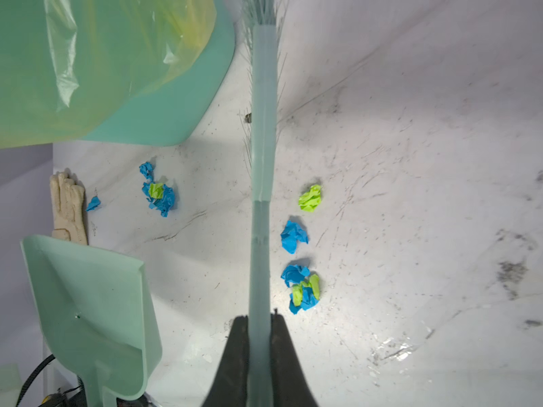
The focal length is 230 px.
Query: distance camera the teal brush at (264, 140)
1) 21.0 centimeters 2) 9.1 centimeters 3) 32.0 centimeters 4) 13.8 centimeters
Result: 2) 9.1 centimeters
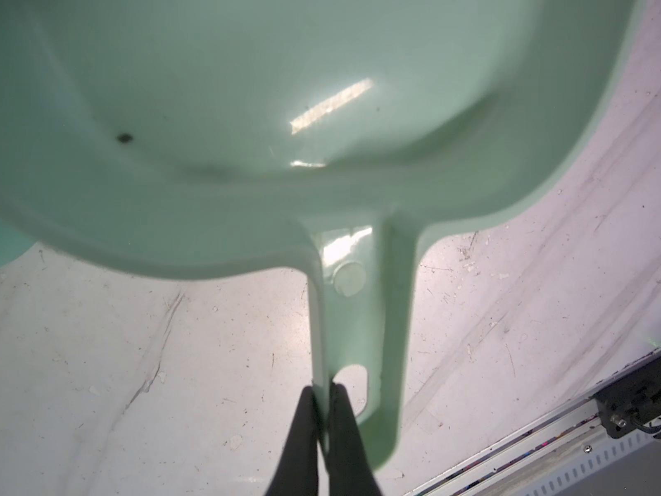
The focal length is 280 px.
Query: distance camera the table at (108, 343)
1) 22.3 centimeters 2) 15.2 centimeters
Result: 1) 22.3 centimeters
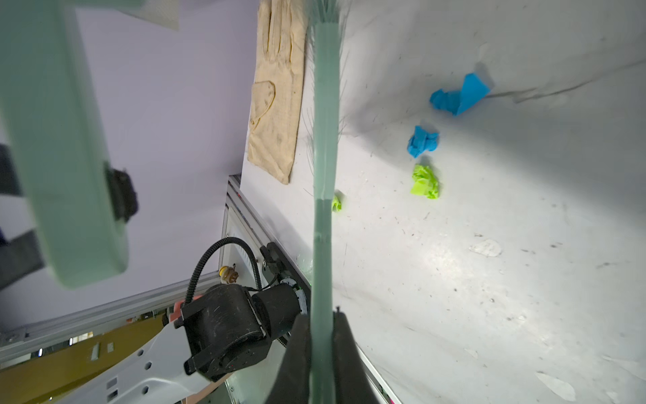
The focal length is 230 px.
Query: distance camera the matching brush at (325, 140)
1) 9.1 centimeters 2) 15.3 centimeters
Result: 1) 9.1 centimeters
